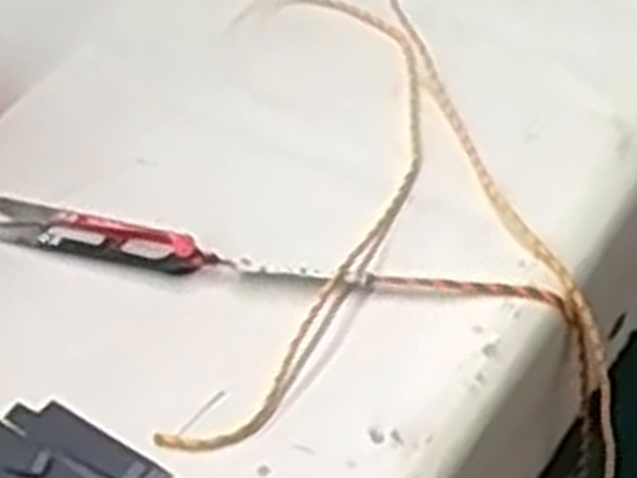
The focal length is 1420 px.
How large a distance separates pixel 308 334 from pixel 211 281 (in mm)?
52

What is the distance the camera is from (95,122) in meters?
0.686

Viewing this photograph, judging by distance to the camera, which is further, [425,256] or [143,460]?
[425,256]

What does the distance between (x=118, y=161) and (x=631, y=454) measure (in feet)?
2.800

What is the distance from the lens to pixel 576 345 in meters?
0.595

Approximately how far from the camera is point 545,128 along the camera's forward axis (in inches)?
25.50

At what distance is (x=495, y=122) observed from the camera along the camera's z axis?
650 millimetres

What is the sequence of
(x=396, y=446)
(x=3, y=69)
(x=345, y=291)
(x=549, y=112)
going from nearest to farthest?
(x=396, y=446) < (x=345, y=291) < (x=549, y=112) < (x=3, y=69)

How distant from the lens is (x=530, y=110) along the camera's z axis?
660 millimetres

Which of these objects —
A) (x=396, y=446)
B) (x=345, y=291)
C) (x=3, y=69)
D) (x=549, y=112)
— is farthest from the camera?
(x=3, y=69)

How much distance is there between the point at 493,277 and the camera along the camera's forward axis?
585 mm

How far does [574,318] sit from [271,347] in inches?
4.97

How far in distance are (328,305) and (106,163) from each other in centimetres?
15.0

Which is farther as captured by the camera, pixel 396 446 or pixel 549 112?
pixel 549 112

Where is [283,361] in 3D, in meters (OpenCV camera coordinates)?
(-0.014, 0.049, 0.563)

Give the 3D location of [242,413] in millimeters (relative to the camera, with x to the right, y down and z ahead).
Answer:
(-29, 68, 552)

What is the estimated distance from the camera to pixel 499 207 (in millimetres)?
613

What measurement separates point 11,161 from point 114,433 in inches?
6.97

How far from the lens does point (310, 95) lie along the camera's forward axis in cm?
67.7

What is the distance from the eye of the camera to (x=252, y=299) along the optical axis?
0.588 meters

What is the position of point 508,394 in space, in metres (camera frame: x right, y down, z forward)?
(0.075, 0.062, 0.558)

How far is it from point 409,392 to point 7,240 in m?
0.194

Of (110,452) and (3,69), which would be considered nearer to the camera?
(110,452)
